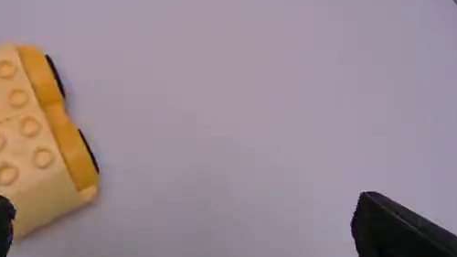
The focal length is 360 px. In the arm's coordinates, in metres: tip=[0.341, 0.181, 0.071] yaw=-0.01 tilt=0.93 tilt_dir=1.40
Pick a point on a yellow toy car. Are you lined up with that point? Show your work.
Yellow toy car: at (14, 133)
Where the gripper would land if it went straight down: (145, 238)
Error right in the image ≈ -0.066 m
Error up in the image ≈ 0.042 m
Image right, in the arm's axes = (cos(yaw), sin(yaw)) = (cos(-0.01), sin(-0.01)) = (1.000, -0.010)
Image up, in the arm's axes = (-sin(yaw), cos(yaw)) = (0.010, 1.000)
Move = error right * image right + error up * image up = -0.066 * (1.000, -0.010) + 0.042 * (0.010, 1.000) = (-0.066, 0.043) m
New position = tip + move = (0.341, 0.181) + (-0.066, 0.043) = (0.275, 0.224) m
Distance to move = sqrt((-0.066)^2 + 0.043^2) = 0.079 m
Lined up (within 0.02 m)? 0.079 >= 0.02, so no
